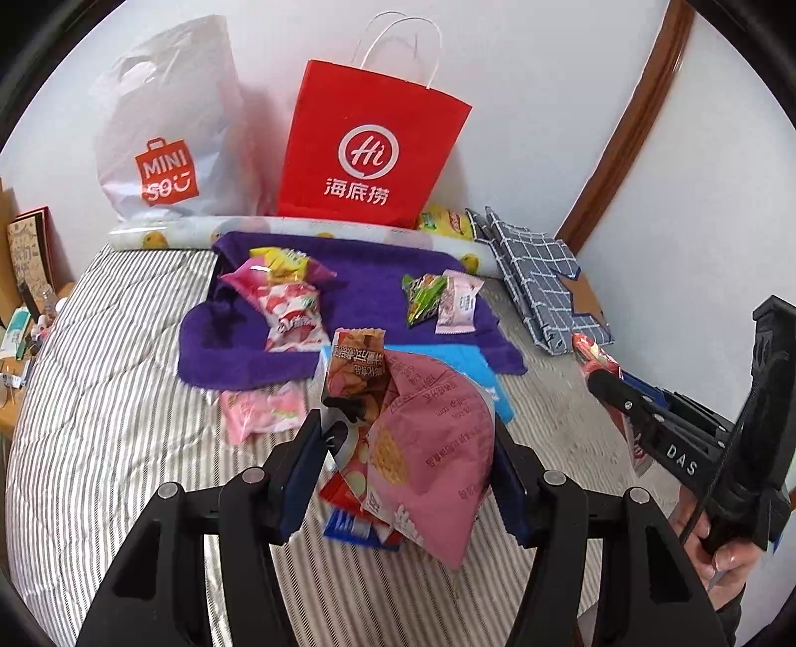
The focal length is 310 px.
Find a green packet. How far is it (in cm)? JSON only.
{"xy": [424, 290], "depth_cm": 35.8}
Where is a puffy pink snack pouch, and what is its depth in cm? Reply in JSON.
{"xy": [432, 434], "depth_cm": 9.1}
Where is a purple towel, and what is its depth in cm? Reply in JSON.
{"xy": [222, 335], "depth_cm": 25.7}
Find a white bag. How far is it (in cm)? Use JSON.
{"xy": [172, 151], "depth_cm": 24.3}
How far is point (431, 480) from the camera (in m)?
0.087
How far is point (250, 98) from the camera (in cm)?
32.4
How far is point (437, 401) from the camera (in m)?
0.097
